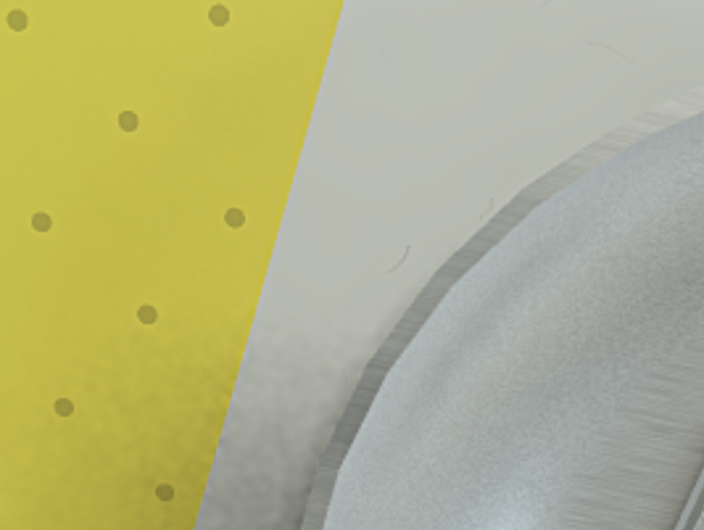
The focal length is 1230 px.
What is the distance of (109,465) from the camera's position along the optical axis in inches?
8.62

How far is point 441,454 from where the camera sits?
0.191 metres

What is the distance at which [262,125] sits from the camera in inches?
8.11

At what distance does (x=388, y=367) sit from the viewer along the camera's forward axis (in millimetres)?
168

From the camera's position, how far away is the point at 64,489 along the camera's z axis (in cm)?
22.1

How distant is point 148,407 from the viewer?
216mm

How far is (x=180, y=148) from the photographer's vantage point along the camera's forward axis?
0.682 feet

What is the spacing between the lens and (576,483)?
20.6cm
